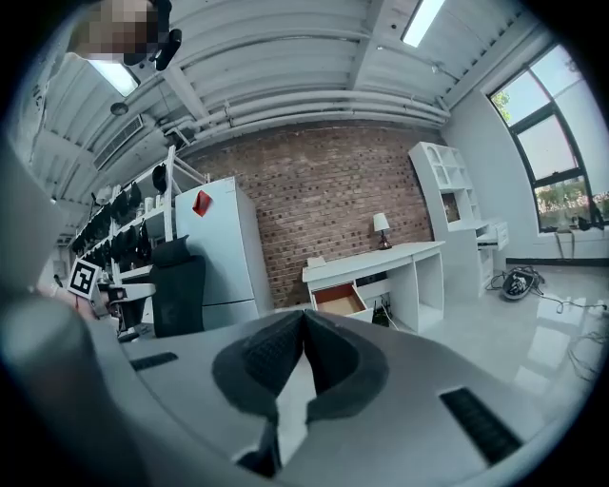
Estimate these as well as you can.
In this image, the depth of the spot at pixel x=199, y=251 is roughly 0.84 metres.
Measured from the camera, the spot at pixel x=344, y=236 is 1.50 metres away.
How much farther the spot at pixel x=235, y=130 is than the spot at pixel x=358, y=311 from the camera: 0.57 metres.
The Euclidean distance from the spot at pixel x=199, y=251 to the spot at pixel x=293, y=152 measures 1.42 metres.
The spot at pixel x=296, y=163 lies at roughly 1.51 metres from the camera.
